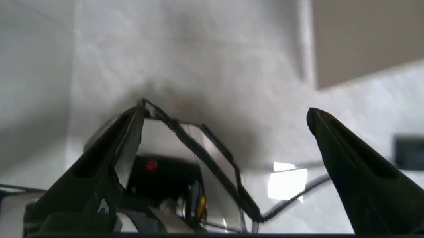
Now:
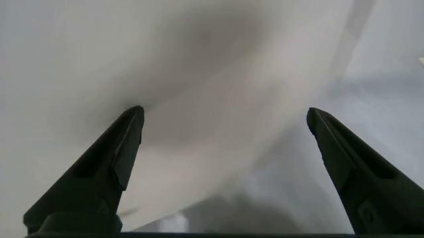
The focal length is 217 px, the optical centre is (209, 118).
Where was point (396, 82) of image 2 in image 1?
out of view
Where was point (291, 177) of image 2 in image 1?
[259, 63]
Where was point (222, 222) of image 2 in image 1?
[195, 102]
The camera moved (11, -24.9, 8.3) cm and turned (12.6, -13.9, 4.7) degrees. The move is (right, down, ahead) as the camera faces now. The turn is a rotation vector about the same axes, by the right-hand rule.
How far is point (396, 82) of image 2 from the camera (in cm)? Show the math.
Same point in image 1: out of view, so can't triangulate
Estimated depth ~ 61.6 cm
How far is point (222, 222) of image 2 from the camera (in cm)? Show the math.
Same point in image 1: (195, 102)
Lens distortion: small
Without the rotation = (195, 102) rotated by (-12.6, 13.9, -4.7) degrees = (249, 149)
Shift in y = 149 - 222 = -73 px
Pixels from centre = 149 - 118 = 31 px
Depth = (focal length * move down - pixels from centre * move ahead) / shift = (217 * (-24.9) - 31 * 8.3) / (-73) = (-5403.3 - 257.3) / (-73) = -5660.6 / (-73) = 77.5 cm
